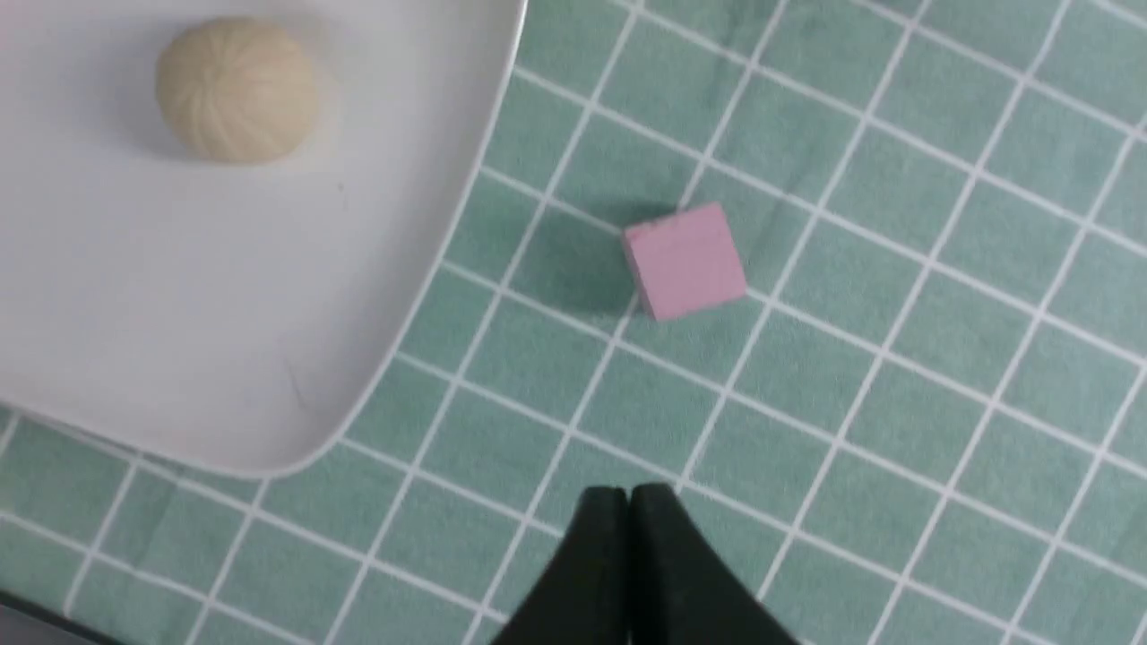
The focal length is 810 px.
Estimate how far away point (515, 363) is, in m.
0.324
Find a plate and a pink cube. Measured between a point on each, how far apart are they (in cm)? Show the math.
Plate: pixel (212, 285), depth ≈ 31.1 cm
Pink cube: pixel (678, 247), depth ≈ 28.5 cm
Gap in the image plane ≈ 17.5 cm
Depth gap = 31.1 - 28.5 = 2.6 cm
Straight-line distance = sqrt(gap in the image plane^2 + depth gap^2) = sqrt(17.5^2 + 2.6^2) = 17.7 cm
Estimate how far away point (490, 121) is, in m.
0.295
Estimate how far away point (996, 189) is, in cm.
32.5
